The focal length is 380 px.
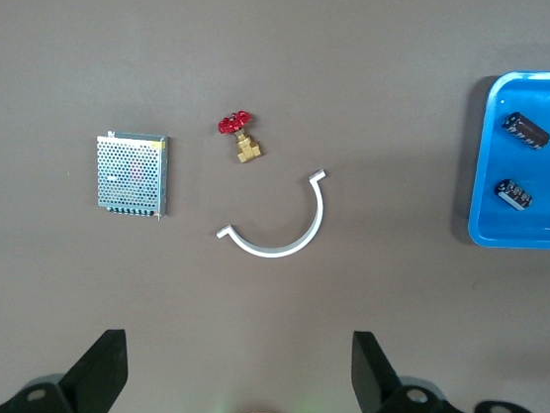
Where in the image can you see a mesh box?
(132, 172)

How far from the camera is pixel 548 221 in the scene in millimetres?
634

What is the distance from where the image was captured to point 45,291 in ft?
2.201

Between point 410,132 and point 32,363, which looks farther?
point 32,363

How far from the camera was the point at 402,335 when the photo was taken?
68.5 centimetres

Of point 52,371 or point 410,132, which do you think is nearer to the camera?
point 410,132

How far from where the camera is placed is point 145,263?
25.91 inches

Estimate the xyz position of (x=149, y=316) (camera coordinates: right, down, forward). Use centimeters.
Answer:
(-22.6, 19.8, 68.1)

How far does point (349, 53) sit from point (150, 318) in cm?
55.6

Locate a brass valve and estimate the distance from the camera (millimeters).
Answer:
[243,140], 582 millimeters

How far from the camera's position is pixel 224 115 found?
600 millimetres

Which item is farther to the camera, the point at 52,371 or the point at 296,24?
the point at 52,371

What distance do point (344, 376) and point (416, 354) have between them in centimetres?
13.6

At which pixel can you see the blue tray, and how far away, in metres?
(497, 224), 0.635 metres

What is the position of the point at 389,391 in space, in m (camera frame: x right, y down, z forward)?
(0.034, 0.055, 0.114)

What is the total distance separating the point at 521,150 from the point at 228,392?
65.5 cm

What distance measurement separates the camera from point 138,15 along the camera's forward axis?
1.856ft

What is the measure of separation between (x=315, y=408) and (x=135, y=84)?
2.151 feet

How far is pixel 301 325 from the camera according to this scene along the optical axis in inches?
26.87

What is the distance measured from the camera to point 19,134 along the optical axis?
607 mm
